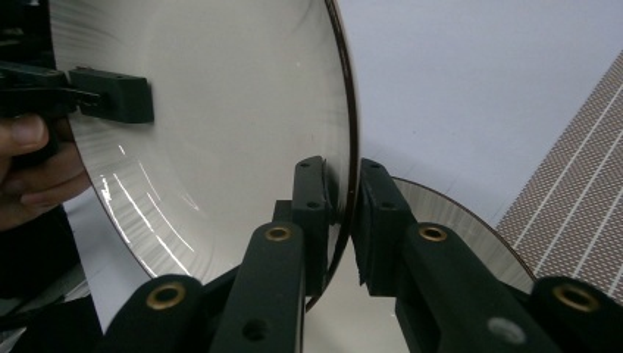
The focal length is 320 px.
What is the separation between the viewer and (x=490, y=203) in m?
0.183

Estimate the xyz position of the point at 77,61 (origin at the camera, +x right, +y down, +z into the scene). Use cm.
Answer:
(-12.5, -6.1, 16.9)

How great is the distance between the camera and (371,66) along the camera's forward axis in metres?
0.335

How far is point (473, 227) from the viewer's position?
13.4 cm

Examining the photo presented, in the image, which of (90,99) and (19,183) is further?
(19,183)

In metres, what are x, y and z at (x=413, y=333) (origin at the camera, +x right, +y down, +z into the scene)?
(0.021, 0.032, 0.065)

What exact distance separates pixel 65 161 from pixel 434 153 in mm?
245

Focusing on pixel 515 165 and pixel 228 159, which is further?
pixel 515 165

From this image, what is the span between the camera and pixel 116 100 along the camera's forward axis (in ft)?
0.519

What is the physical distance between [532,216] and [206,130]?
6.99 inches

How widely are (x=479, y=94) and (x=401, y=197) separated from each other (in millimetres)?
215

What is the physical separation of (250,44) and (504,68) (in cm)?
23.3

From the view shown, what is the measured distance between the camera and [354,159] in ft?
0.266

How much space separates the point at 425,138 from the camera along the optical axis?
236mm

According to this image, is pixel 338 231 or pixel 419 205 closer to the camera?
pixel 338 231

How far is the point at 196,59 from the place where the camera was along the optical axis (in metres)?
0.152

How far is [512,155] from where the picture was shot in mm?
201

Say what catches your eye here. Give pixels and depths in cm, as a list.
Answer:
- plate (221, 111): 15.5 cm
